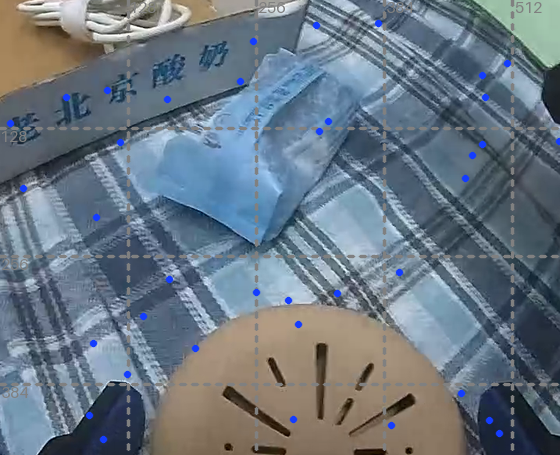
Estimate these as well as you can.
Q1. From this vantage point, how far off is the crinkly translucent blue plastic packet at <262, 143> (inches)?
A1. 5.5 inches.

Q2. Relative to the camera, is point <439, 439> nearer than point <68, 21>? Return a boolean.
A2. True

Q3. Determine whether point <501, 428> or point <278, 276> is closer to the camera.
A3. Point <501, 428>.

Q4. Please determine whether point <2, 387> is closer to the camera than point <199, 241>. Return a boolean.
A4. True

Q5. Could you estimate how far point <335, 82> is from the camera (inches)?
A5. 6.7 inches.

